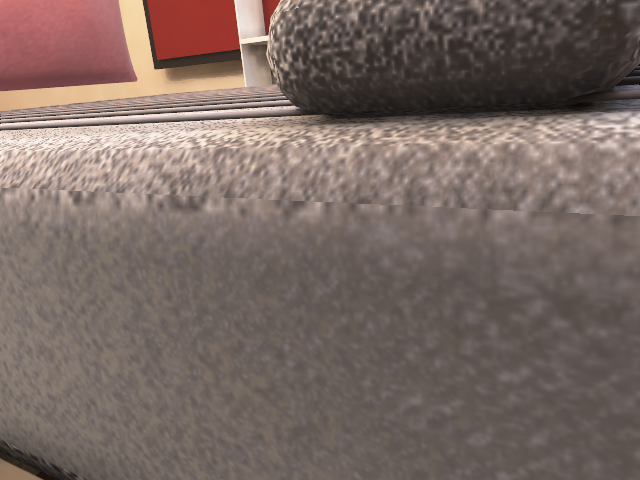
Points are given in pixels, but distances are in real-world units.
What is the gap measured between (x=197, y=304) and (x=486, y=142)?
0.579 feet

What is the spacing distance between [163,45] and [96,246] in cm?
234.8

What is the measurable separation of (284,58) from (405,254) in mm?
132

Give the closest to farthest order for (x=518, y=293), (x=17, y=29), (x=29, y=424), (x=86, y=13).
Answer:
(x=518, y=293) < (x=29, y=424) < (x=17, y=29) < (x=86, y=13)

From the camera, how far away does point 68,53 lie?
1.519 meters

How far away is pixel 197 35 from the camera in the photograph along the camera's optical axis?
2308 mm

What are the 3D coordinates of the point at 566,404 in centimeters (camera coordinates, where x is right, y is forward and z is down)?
(9.7, 20.8, 6.5)

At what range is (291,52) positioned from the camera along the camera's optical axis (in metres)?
0.278

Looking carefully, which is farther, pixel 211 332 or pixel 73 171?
pixel 73 171

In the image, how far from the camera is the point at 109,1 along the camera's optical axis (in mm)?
1637

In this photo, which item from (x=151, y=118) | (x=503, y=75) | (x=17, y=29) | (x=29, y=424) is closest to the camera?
(x=503, y=75)

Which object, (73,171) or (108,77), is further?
(108,77)

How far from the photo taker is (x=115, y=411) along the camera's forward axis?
1.234 ft

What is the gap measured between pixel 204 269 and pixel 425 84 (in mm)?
149

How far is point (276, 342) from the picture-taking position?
0.276 metres

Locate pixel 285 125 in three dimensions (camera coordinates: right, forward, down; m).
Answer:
(-0.020, 0.307, -0.067)

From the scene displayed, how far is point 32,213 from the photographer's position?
35.9cm

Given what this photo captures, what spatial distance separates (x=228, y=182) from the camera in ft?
0.914

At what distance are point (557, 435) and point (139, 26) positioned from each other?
2.789 m

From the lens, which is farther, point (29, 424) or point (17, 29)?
point (17, 29)

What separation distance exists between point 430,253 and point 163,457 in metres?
0.255

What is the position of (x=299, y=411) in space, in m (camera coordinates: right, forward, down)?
(-0.011, 0.283, 0.092)

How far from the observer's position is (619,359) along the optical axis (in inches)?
7.58
